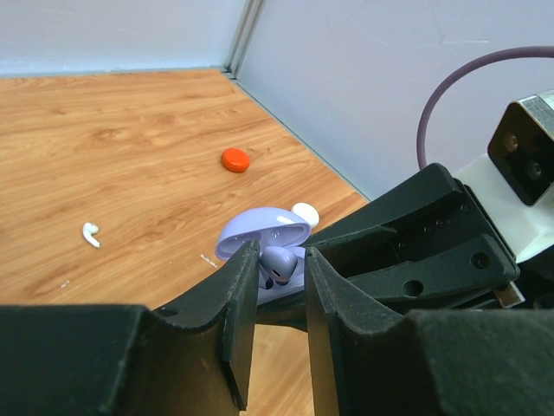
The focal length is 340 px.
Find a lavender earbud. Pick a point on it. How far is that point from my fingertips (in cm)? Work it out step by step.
Where the fingertips would meet: at (280, 253), depth: about 14.9 cm
Lavender earbud: at (280, 262), depth: about 14.6 cm
Forward = object depth - fingertip depth = 14.6 - 14.9 = -0.3 cm
Right of the fingertips: about 0.0 cm
Down from the fingertips: about 0.3 cm
Distance = sqrt(forward^2 + right^2 + down^2) = sqrt((-0.3)^2 + 0.0^2 + 0.3^2) = 0.4 cm
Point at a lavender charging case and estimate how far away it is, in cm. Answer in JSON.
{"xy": [272, 225], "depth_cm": 15.2}
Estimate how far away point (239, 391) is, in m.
0.100
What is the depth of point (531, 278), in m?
0.237
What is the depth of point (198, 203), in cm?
49.1
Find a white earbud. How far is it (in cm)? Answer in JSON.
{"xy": [91, 229], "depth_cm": 38.4}
